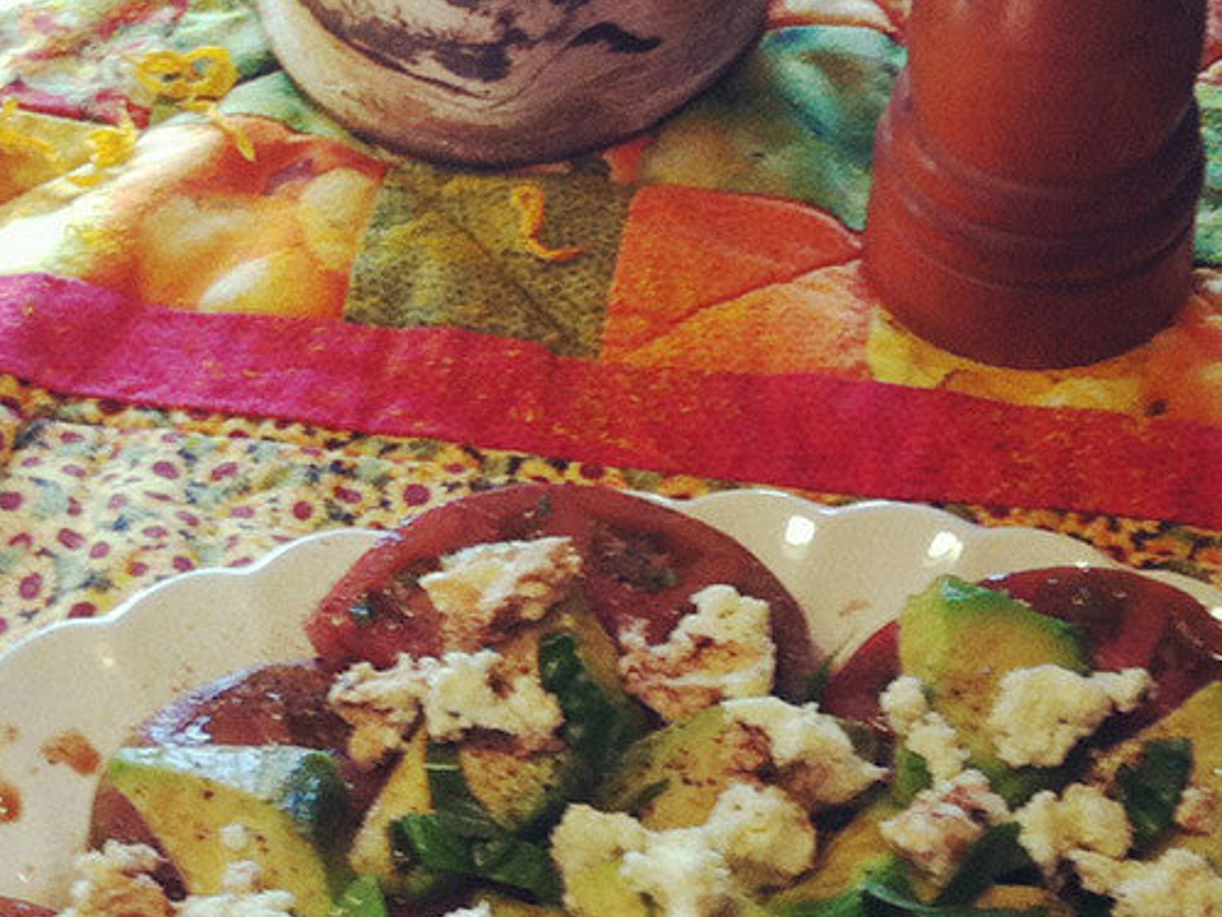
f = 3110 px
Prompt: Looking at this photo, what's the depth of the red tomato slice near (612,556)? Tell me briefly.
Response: The camera sees the red tomato slice near (612,556) at a depth of 52.5 cm.

